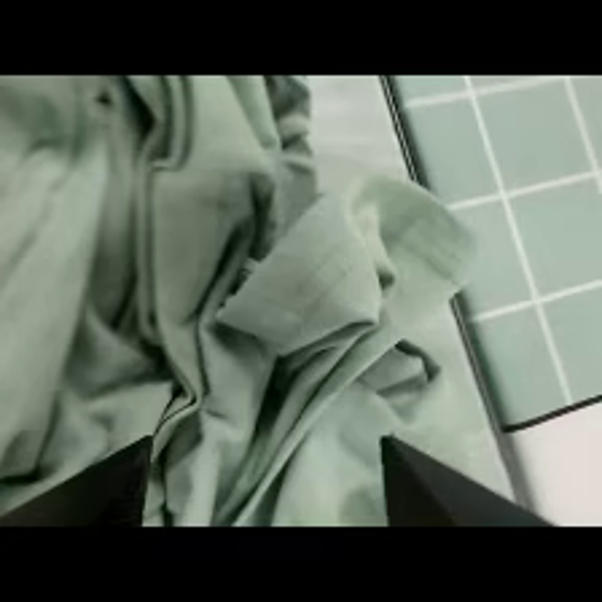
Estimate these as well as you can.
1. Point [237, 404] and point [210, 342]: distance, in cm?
2.8 cm
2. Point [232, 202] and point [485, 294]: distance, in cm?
12.8 cm
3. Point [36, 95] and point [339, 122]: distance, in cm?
13.4 cm
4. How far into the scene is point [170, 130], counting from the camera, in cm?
26.5 cm
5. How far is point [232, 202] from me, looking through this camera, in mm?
265 mm
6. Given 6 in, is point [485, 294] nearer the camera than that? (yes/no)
no
